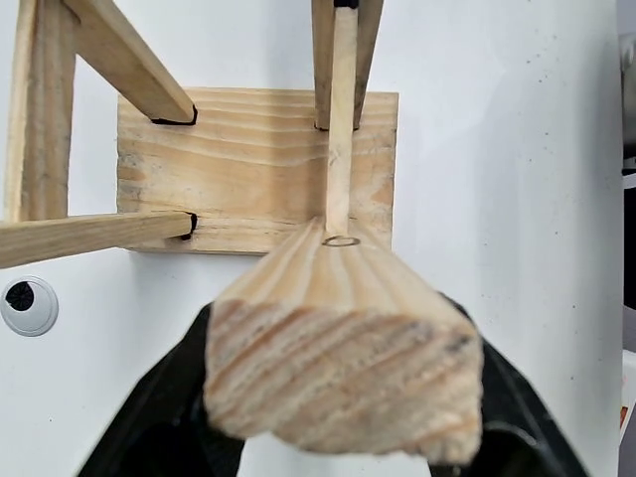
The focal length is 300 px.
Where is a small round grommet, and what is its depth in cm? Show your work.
Pixel: (22, 303)
Opposite edges: (29, 276), (29, 336)
Apparent size = 336 − 276 = 60 px
Actual size ≈ 5.7 cm
Distance from the camera = focal length × actual size / apparent size = 300 × 5.7 / 60 = 28.5 cm
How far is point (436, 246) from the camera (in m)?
0.274
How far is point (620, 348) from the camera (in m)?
0.281
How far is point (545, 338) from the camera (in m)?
0.279
